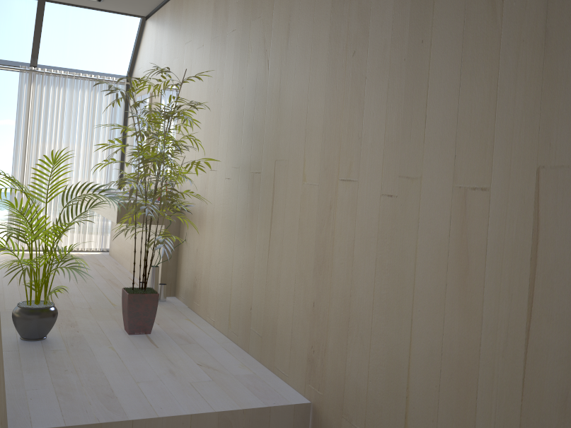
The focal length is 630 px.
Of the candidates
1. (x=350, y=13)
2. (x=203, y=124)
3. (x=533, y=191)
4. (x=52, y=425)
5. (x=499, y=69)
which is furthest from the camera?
(x=203, y=124)

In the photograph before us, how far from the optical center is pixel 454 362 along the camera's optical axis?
86.9 inches

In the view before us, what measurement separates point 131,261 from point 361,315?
4.00 meters

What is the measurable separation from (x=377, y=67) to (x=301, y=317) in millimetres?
1326

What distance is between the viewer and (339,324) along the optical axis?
9.51ft

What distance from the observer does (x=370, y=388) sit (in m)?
2.66

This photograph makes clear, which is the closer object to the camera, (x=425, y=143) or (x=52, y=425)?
(x=425, y=143)

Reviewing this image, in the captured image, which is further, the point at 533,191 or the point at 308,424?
the point at 308,424

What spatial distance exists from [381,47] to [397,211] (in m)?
0.72

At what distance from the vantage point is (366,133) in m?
2.75

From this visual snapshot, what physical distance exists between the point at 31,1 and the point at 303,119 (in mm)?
15464

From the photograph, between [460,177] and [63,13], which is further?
[63,13]

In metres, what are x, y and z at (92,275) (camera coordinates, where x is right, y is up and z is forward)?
(-1.84, -0.58, 6.01)

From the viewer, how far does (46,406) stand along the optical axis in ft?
9.20

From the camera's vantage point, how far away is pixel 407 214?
2466 millimetres

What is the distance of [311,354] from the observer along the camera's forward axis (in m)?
3.13

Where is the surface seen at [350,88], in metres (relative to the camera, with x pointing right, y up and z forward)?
(0.30, 0.59, 2.88)

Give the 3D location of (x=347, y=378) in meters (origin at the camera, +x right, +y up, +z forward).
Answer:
(0.27, -0.72, 2.83)

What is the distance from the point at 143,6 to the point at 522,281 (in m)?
5.56

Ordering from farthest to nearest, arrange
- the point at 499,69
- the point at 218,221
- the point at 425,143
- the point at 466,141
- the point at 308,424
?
the point at 218,221, the point at 308,424, the point at 425,143, the point at 466,141, the point at 499,69

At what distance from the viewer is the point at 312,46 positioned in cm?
324

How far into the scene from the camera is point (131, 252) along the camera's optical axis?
6332mm

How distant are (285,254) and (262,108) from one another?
95cm
